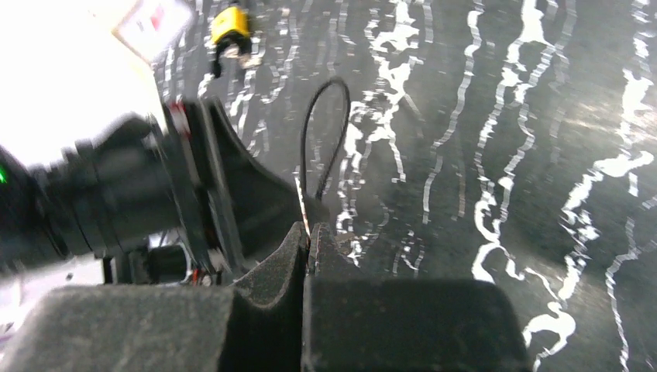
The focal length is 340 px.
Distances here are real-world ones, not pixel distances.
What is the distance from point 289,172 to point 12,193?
0.261 metres

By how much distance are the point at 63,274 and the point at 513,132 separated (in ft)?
1.748

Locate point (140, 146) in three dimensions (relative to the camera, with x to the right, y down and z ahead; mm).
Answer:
(-102, -23, 181)

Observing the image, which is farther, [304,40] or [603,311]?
[304,40]

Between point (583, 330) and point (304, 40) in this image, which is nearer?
point (583, 330)

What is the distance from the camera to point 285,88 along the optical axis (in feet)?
1.262

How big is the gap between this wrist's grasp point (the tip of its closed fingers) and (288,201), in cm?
8.2

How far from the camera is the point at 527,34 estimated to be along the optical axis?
21.4cm

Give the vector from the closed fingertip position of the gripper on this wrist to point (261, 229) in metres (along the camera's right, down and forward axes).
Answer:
(-0.036, 0.008, 0.069)

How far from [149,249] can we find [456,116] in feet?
1.567

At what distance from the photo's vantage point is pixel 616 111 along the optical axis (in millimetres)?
184

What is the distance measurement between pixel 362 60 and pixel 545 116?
16.2 centimetres

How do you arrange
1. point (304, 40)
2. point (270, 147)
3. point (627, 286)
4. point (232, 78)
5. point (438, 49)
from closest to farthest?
point (627, 286) → point (438, 49) → point (304, 40) → point (270, 147) → point (232, 78)

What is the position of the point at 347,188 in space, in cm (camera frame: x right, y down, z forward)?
(1.8, -0.1, 32.3)

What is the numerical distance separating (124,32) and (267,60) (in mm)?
253

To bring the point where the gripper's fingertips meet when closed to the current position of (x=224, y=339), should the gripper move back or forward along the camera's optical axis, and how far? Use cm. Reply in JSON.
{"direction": "back", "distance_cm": 11.5}

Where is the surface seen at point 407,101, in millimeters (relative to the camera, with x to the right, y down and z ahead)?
(65, -72, 275)

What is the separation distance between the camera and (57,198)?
15.9 centimetres

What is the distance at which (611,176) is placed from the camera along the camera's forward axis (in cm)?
18.6

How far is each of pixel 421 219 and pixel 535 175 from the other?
3.45 inches

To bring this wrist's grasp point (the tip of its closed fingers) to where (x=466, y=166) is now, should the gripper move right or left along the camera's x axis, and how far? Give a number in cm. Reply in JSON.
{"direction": "right", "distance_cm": 10.8}

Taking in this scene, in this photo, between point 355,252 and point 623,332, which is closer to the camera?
point 623,332

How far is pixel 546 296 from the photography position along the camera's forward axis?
0.209 metres

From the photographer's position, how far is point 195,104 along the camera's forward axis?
184 mm

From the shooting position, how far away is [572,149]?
7.81 inches

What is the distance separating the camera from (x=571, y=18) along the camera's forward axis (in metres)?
0.198

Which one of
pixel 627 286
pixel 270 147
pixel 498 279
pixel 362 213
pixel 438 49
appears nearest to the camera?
pixel 627 286
